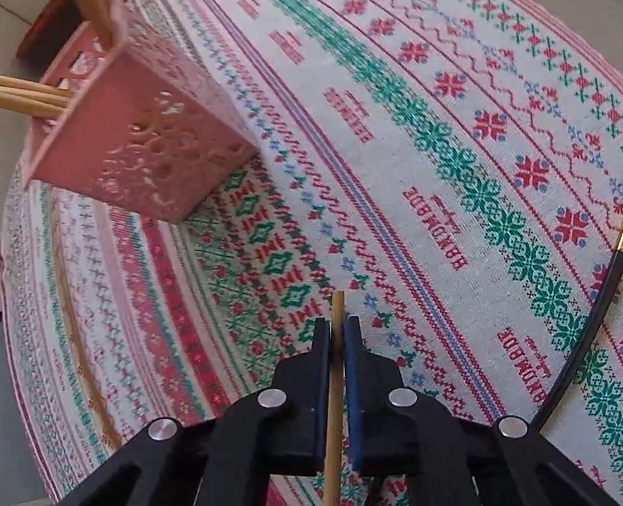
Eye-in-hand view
Would you say the surface at x=298, y=451 or the surface at x=345, y=28 is farther from the camera?

the surface at x=345, y=28

Find which of the surface at x=214, y=263 and the surface at x=410, y=391 lies farther from the camera.

the surface at x=214, y=263

Can you tell how far the surface at x=484, y=374 is from the camera, in m?

0.125 m

How far is the surface at x=214, y=263 from the surface at x=297, y=246, in m?

0.051 m

